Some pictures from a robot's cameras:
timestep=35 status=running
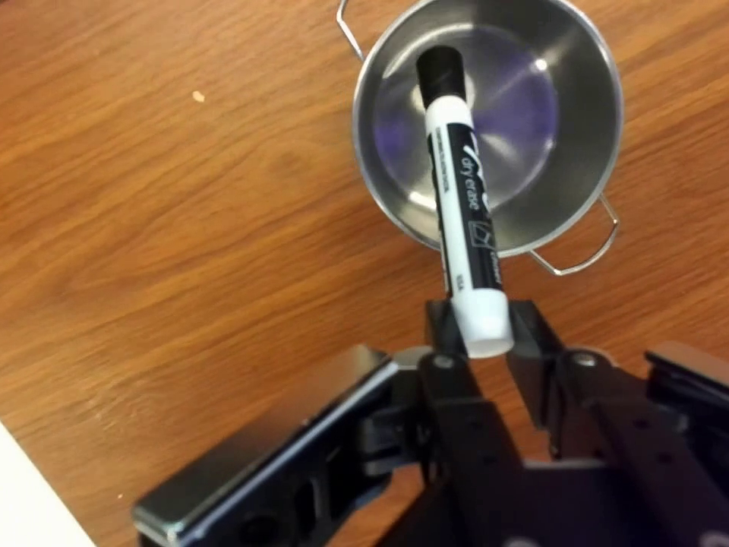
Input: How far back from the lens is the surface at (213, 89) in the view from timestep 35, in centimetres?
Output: 26.5 centimeters.
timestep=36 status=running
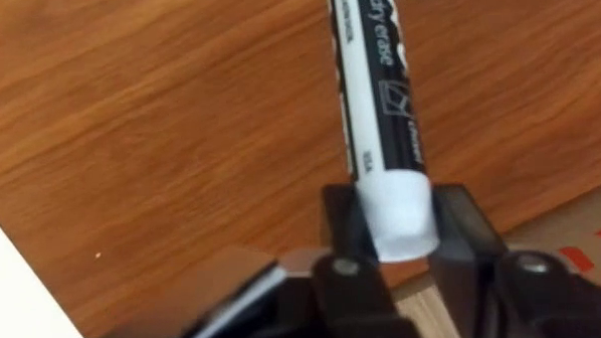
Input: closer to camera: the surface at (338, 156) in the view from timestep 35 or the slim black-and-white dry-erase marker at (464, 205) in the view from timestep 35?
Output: The slim black-and-white dry-erase marker at (464, 205) in the view from timestep 35.
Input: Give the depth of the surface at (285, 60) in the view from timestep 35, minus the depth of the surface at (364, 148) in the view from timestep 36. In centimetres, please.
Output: 9.5 centimeters.
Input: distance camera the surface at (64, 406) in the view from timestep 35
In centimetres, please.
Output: 31.7 centimeters.
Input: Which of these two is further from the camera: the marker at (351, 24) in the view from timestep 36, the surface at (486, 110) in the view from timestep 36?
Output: The surface at (486, 110) in the view from timestep 36.
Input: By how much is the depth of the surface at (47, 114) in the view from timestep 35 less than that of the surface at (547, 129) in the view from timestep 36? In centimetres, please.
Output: 10.3 centimeters.
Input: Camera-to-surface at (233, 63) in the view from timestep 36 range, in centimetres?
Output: 35.1 centimeters.
